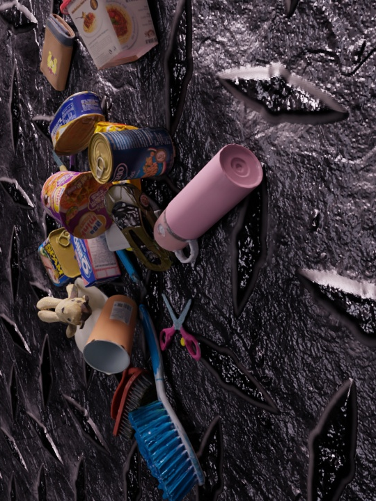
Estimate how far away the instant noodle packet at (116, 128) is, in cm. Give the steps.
Edges: (126, 124), (128, 182)
Actual size across the line of sight ~ 9.7 cm
Size in the image = sqrt((128 - 126)**2 + (182 - 124)**2) = 58 px
Focal length ~ 640 px
Distance from the camera = focal length * actual size / size in the image = 640 * 9.7 / 58 = 107.0 cm
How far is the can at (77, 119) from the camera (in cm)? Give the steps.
Edges: (95, 93), (56, 154)
Actual size across the line of sight ~ 12.8 cm
Size in the image = sqrt((95 - 56)**2 + (154 - 93)**2) = 72 px
Distance from the camera = focal length * actual size / size in the image = 640 * 12.8 / 72 = 113.8 cm
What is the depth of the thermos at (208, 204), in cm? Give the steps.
Edges: (253, 152), (160, 246)
Actual size across the line of sight ~ 17.9 cm
Size in the image = sqrt((253 - 160)**2 + (246 - 152)**2) = 132 px
Distance from the camera = focal length * actual size / size in the image = 640 * 17.9 / 132 = 86.8 cm
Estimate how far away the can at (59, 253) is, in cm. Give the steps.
Edges: (50, 231), (69, 281)
Actual size across the line of sight ~ 10.8 cm
Size in the image = sqrt((69 - 50)**2 + (281 - 231)**2) = 53 px
Distance from the camera = focal length * actual size / size in the image = 640 * 10.8 / 53 = 130.4 cm
